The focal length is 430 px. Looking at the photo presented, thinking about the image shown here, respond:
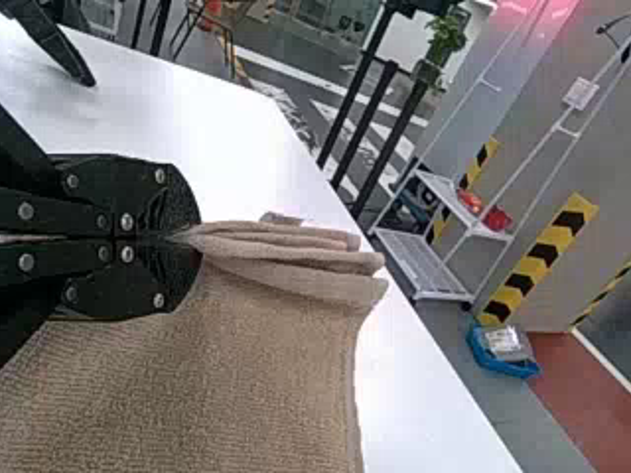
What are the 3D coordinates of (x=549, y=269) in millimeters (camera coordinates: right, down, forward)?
(1130, 157, 1988)

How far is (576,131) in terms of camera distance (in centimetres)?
187.1

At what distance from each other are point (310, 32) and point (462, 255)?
6.725 metres

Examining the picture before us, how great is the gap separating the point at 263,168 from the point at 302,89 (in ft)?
15.679

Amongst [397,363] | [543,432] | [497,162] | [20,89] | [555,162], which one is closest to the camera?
[397,363]

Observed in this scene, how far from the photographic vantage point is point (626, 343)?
278.8 centimetres

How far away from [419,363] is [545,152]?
196.3 centimetres

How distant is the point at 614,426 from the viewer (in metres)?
1.924

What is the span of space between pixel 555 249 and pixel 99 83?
6.431 feet

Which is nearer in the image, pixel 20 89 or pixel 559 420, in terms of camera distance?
pixel 20 89

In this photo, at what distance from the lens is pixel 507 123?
224.2cm

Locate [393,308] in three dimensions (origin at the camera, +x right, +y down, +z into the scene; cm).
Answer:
(8.5, 7.8, 45.8)

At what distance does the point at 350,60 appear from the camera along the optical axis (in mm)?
8863

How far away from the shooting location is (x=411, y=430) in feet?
1.079

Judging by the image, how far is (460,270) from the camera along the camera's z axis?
2.340 m

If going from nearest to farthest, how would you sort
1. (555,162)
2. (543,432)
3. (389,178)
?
(543,432)
(555,162)
(389,178)

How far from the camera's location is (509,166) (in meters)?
2.190

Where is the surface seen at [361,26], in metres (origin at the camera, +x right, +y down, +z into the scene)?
(0.992, -4.447, 8.956)

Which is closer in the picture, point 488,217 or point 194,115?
point 194,115

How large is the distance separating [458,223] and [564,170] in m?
0.665

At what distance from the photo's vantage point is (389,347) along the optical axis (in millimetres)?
401

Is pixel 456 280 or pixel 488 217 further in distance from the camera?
pixel 456 280

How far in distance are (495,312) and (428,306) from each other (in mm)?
365
